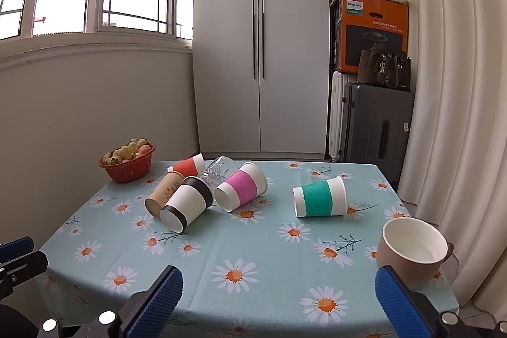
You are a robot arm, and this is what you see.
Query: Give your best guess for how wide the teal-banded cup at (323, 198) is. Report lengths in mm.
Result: ~60 millimeters.
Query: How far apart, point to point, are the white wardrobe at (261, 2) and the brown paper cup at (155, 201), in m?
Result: ~1.612 meters.
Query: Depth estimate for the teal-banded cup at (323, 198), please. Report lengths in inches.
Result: ~16.0 inches.
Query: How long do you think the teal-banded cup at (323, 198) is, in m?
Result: ~0.092 meters.
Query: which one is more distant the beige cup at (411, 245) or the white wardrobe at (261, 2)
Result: The white wardrobe.
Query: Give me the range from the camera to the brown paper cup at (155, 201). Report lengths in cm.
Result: ~40.8 centimeters.
